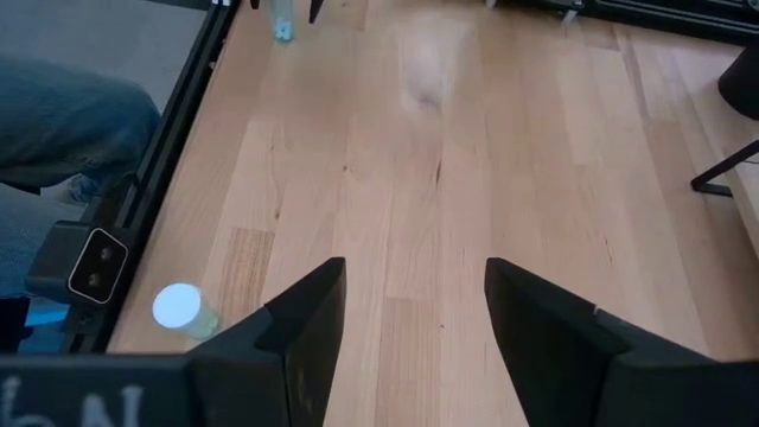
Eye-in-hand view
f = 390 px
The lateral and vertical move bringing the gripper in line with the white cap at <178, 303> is 5.2 inches left and 3.0 inches down.
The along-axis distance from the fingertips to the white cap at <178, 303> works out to 3.9 inches.
